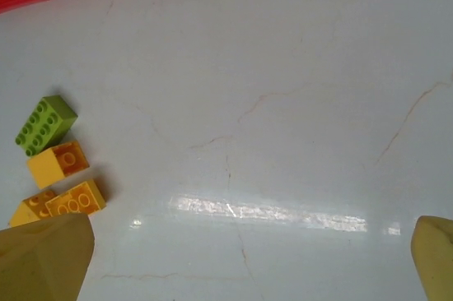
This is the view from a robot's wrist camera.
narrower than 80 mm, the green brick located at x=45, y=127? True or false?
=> true
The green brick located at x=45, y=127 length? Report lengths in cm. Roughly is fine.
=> 7 cm
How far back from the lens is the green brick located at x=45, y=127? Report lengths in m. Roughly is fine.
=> 0.31 m
